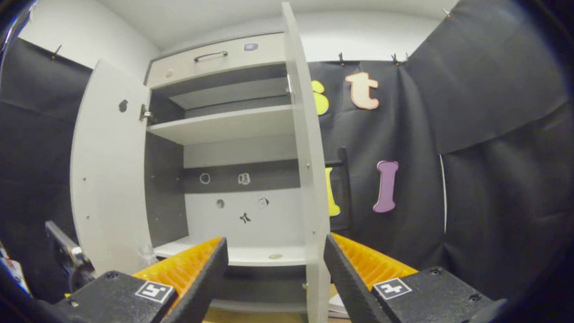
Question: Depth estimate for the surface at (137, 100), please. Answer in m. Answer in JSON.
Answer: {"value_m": 0.493}

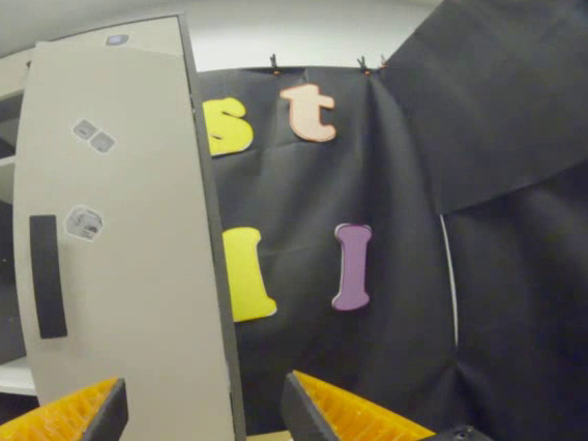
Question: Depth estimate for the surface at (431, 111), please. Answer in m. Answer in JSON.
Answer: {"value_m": 1.072}

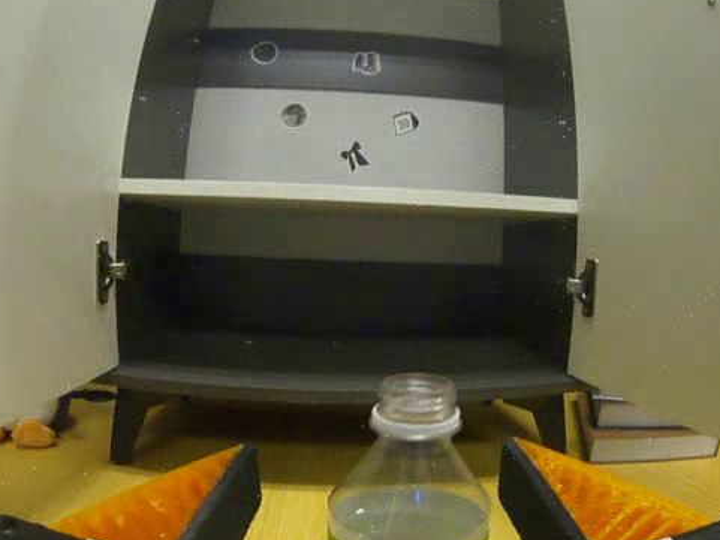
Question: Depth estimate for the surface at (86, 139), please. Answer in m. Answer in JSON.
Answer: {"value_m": 0.309}

